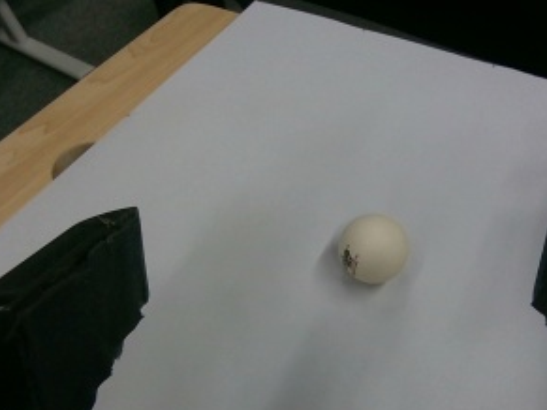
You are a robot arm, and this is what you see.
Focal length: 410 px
Q1. Give me the depth of the spot at pixel 418,294. Reply in plain English.
A1. It's about 235 millimetres away.

Q2. Give me the depth of the spot at pixel 365,234. Reply in plain English.
A2. It's about 220 millimetres away.

Q3. Give me the depth of the spot at pixel 55,177. Reply in plain English.
A3. It's about 341 millimetres away.

Q4. Give me the depth of the spot at pixel 491,119. Reply in plain English.
A4. It's about 314 millimetres away.

Q5. Give me the depth of the spot at pixel 12,219. Reply in plain English.
A5. It's about 292 millimetres away.

Q6. Give me the depth of the spot at pixel 418,298. Reply in plain English.
A6. It's about 234 millimetres away.

